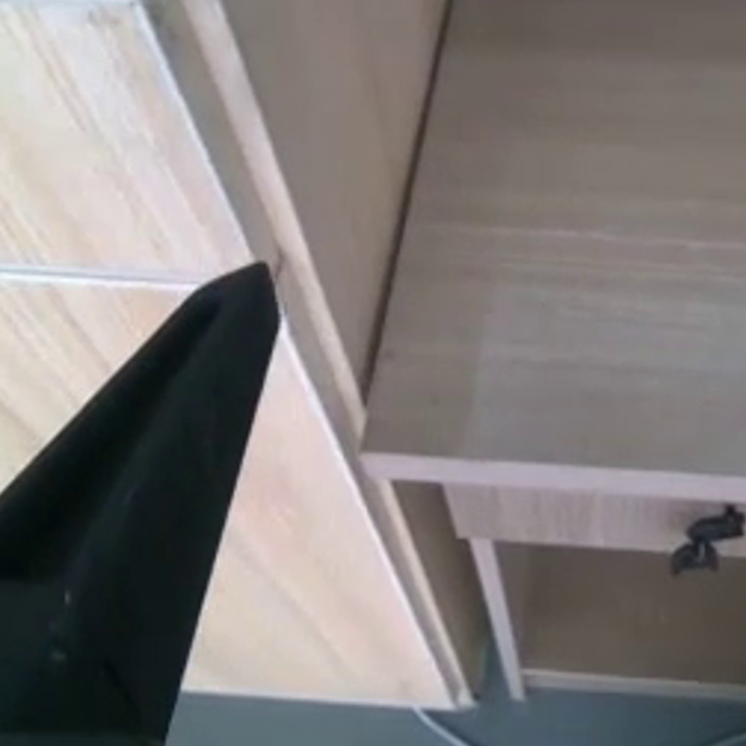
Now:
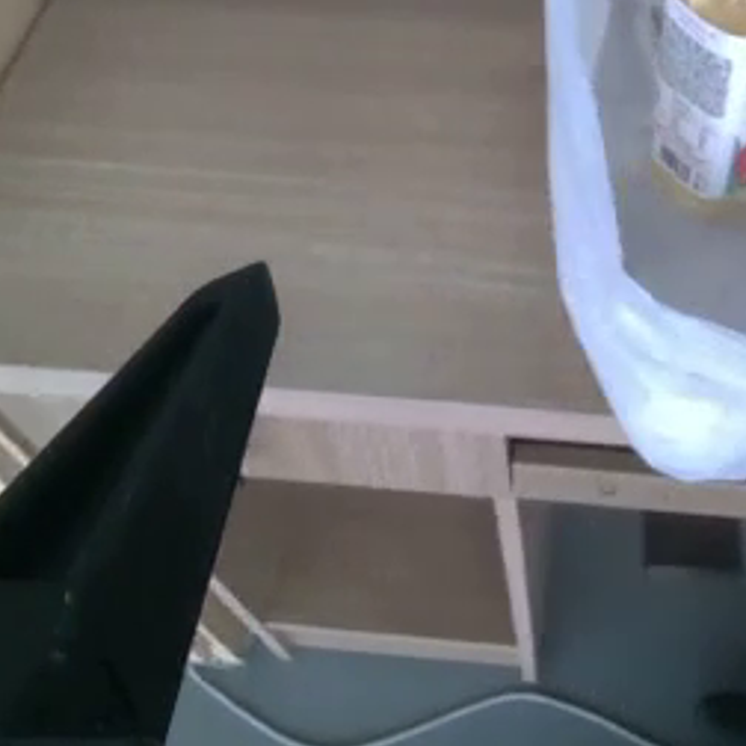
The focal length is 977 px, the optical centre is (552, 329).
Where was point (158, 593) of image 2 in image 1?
on the gripper
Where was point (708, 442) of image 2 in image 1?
out of view
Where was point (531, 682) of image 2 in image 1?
out of view
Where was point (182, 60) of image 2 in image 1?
[606, 116]
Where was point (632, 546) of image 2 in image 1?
out of view
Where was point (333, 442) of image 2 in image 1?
out of view
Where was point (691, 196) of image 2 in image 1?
out of view
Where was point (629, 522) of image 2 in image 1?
out of view
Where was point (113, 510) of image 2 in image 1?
on the gripper
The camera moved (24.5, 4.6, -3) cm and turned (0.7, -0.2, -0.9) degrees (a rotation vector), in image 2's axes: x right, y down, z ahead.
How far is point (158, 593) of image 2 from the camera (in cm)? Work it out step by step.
Match in image 1: it moves with the camera, so can't triangulate
Depth by eye ≈ 9.5 cm
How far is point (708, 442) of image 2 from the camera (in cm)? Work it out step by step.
Match in image 1: out of view, so can't triangulate
Depth by eye ≈ 38.6 cm
